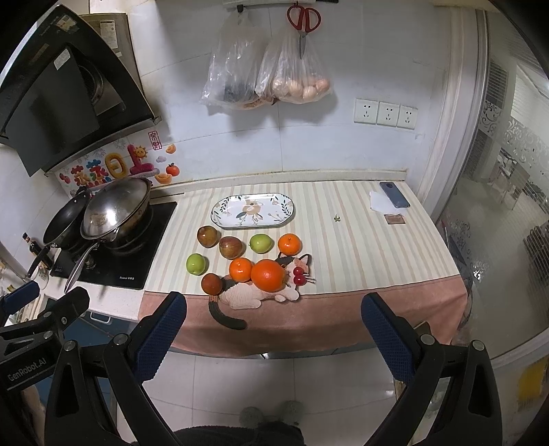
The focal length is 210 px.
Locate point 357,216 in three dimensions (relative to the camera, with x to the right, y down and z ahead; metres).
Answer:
(0.286, -0.056, 0.674)

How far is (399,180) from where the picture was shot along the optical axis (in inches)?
31.40

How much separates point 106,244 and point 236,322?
0.55m

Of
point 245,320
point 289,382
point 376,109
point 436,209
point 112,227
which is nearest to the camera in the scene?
point 245,320

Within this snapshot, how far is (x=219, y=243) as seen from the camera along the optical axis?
1.918ft

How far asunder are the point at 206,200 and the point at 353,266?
0.59 metres

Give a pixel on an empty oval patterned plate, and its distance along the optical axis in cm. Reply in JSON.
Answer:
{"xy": [223, 220], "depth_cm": 70.1}

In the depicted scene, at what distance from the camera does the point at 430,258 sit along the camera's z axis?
52.9cm

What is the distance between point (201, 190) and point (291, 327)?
65.3 cm

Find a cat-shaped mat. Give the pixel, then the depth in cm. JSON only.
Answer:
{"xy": [247, 295], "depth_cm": 52.0}

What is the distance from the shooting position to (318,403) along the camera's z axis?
851mm

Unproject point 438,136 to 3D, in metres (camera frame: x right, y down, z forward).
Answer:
(0.614, -0.358, 0.542)

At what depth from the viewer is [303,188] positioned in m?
0.79

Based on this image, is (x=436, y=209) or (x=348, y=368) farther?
(x=348, y=368)

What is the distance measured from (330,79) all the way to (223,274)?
683mm

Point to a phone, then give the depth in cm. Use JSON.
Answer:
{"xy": [395, 199], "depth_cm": 71.0}

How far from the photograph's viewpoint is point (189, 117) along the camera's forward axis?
61.7 cm

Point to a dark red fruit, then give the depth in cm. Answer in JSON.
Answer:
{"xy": [212, 284], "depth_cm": 50.6}

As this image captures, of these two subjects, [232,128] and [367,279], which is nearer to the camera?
[367,279]

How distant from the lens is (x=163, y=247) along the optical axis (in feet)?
2.14

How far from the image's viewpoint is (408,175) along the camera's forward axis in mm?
783
